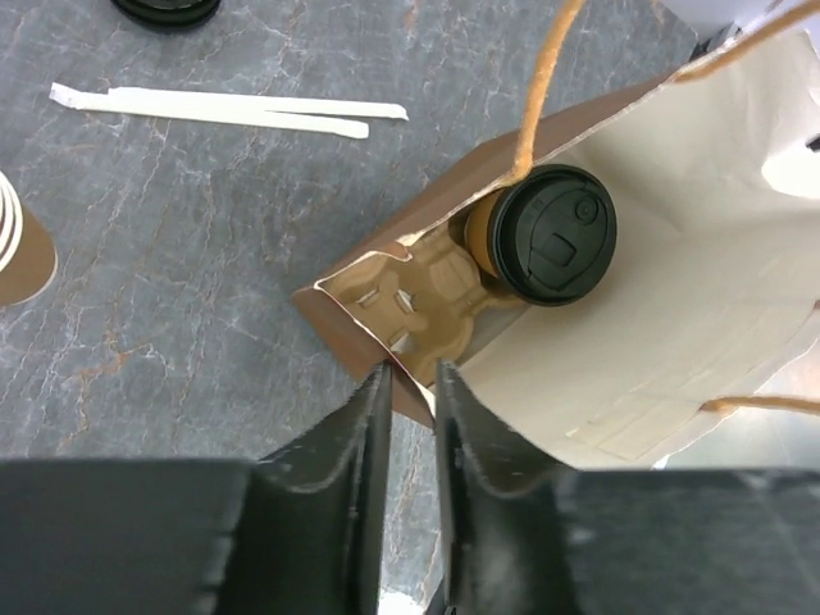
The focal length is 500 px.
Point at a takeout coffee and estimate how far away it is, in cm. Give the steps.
Pixel: (554, 233)
Endpoints: (490, 274), (610, 200)
Size in pixels = √((610 − 490)² + (274 − 200)²) = 141 px
Real size ≈ 8.5 cm
Distance = focal length × real size ÷ size in pixels = 500 × 8.5 ÷ 141 = 30.1 cm
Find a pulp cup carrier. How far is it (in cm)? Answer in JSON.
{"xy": [429, 288], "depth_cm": 38.2}
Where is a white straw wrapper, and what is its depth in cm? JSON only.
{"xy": [228, 114], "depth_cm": 40.6}
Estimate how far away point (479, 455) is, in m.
0.080
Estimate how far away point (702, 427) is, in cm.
19.7
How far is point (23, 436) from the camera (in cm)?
33.4
